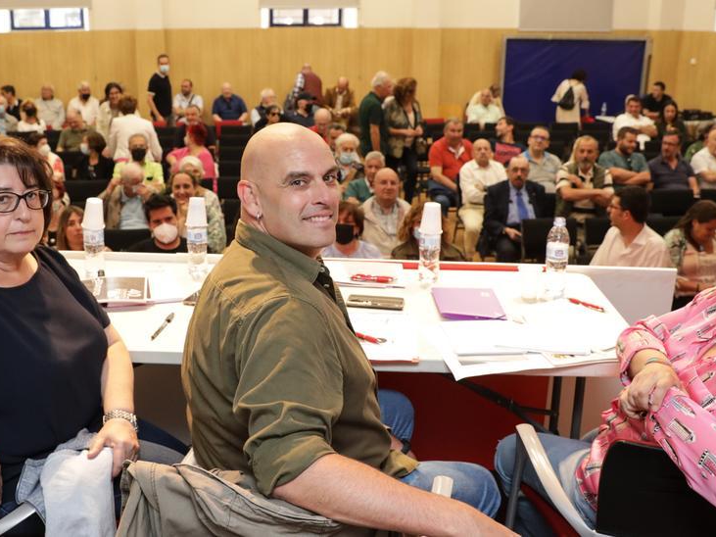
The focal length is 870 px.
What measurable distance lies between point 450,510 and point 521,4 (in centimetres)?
1420

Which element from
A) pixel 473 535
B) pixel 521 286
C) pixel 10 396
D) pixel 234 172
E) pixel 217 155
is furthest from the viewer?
pixel 217 155

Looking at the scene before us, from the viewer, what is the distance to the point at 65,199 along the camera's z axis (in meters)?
6.45

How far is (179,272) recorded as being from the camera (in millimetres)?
3350

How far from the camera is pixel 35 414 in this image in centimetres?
202

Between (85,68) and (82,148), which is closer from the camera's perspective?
(82,148)

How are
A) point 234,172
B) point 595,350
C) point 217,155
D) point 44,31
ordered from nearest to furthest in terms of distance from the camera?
point 595,350
point 234,172
point 217,155
point 44,31

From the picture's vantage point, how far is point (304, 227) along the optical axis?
1.85 m

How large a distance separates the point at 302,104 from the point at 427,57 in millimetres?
3629

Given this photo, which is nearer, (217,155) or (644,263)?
(644,263)

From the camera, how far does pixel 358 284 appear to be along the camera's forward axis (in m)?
3.22

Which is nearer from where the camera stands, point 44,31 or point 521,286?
point 521,286

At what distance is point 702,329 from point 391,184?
12.8 ft

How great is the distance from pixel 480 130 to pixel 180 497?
10.4 metres

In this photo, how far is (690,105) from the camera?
48.3ft

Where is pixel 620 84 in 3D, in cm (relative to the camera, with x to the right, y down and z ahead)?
(438, -308, 1503)

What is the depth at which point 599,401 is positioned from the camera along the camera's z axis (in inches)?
133

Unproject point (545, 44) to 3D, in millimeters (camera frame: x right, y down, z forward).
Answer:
(3108, -3744, 14880)

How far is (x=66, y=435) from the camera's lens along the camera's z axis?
2.10m

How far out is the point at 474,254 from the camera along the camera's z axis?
24.8ft

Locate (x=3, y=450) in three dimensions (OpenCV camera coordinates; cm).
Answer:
(-84, 43, 200)

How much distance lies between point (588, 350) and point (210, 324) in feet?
4.32

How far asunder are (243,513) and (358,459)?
0.38m
